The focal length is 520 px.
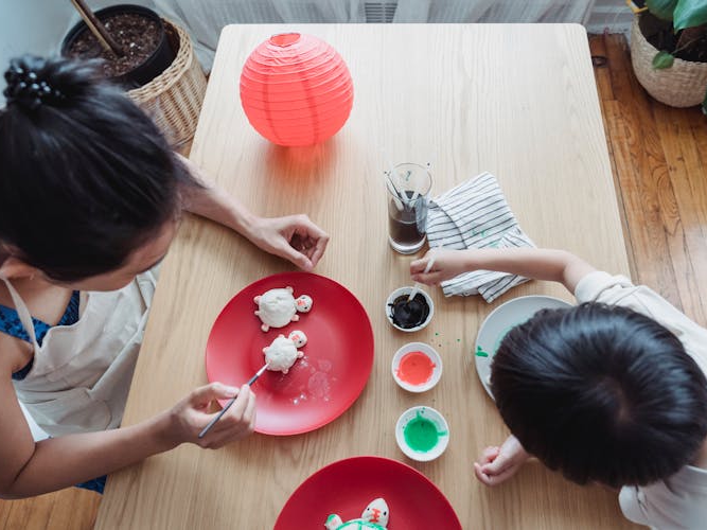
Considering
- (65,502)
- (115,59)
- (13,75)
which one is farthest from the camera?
(115,59)

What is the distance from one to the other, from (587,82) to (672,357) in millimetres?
747

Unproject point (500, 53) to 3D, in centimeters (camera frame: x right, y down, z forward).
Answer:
(35, -50, 121)

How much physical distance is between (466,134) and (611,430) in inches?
27.5

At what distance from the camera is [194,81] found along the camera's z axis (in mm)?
1958

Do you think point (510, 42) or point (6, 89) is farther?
point (510, 42)

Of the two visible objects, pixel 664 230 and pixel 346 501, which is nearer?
pixel 346 501

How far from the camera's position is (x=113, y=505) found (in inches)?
32.1

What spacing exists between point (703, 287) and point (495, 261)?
126 centimetres

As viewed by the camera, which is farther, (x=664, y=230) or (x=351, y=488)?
(x=664, y=230)

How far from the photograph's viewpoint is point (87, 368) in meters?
1.03

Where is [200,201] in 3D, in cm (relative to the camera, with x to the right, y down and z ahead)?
(-30, -12, 101)

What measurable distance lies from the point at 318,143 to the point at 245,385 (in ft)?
1.85

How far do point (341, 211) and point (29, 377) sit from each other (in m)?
0.65

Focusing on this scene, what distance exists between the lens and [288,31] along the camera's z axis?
1271 mm

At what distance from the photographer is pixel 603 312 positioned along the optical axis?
0.70m

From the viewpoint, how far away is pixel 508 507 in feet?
2.59

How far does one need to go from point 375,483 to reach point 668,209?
1.66 meters

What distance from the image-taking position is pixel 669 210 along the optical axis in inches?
74.8

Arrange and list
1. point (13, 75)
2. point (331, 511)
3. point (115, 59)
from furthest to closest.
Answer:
point (115, 59) > point (331, 511) > point (13, 75)

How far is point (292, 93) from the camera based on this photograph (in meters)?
0.97

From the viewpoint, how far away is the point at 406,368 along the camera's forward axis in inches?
35.4

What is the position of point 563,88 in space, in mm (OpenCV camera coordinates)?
(473, -398, 1160)
